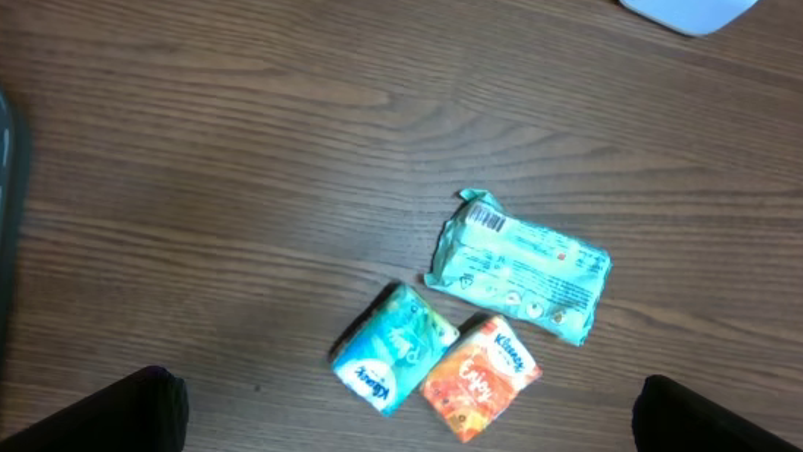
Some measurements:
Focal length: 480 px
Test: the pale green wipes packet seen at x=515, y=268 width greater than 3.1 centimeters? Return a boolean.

true

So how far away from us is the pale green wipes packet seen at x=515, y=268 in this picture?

33.0 centimeters

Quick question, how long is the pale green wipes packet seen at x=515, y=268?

11.9 centimeters

